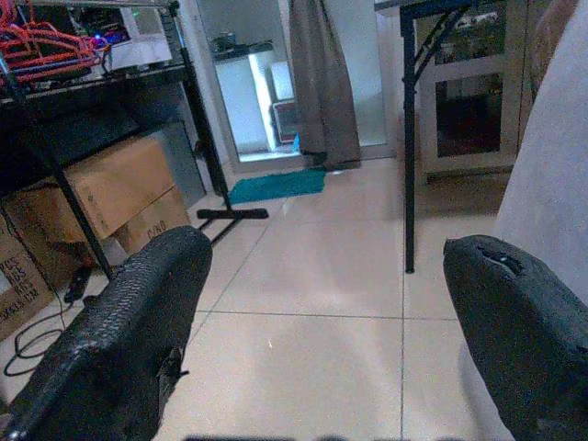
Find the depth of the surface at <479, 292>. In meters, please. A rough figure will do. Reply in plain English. In camera coordinates, the surface at <479, 292> has a depth of 0.08m.
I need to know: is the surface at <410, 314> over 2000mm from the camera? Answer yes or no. No
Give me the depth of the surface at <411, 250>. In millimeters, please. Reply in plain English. Measured from the camera, the surface at <411, 250> is 1144mm away.
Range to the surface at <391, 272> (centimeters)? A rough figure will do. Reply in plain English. The distance between the lens and the surface at <391, 272> is 114cm.
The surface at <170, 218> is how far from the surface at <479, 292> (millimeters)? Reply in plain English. The distance separating the surface at <479, 292> and the surface at <170, 218> is roughly 1608mm.
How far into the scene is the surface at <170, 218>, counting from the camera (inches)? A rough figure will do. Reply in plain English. The estimated depth of the surface at <170, 218> from the camera is 62in.
